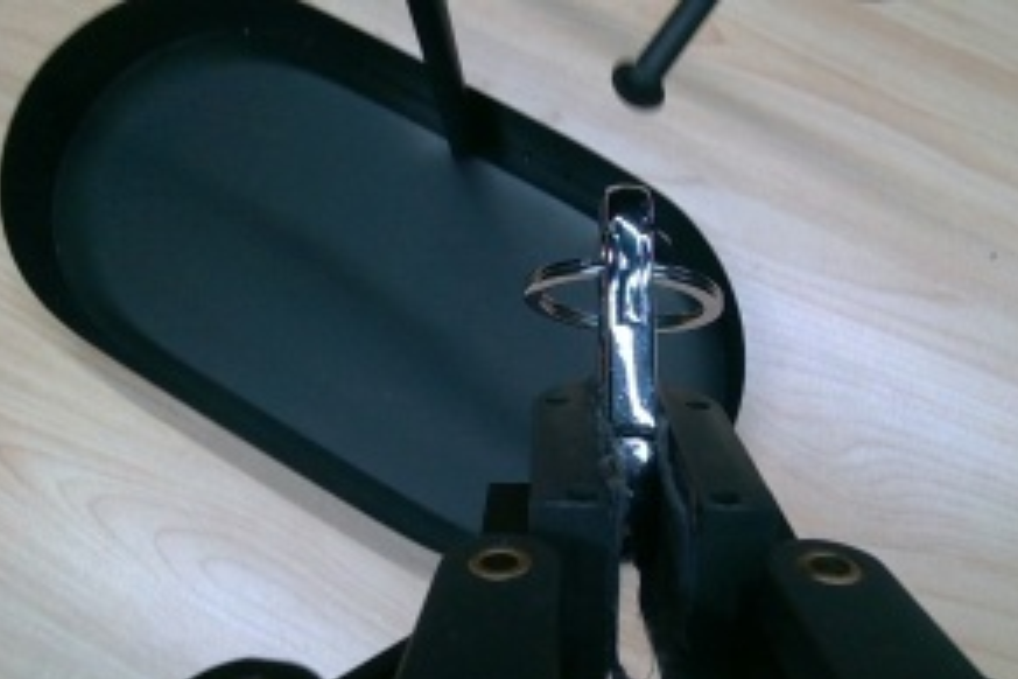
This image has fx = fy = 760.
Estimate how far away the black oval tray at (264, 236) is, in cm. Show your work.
Real span ≈ 16.2 cm
Edges: (204, 411), (407, 56)
Apparent span = √((407 − 204)² + (411 − 56)²) = 409 px
Distance from the camera = focal length × real span / apparent span = 760 × 16.2 / 409 = 30.1 cm
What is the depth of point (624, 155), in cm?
31.1
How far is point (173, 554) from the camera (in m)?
0.29
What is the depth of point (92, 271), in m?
0.30
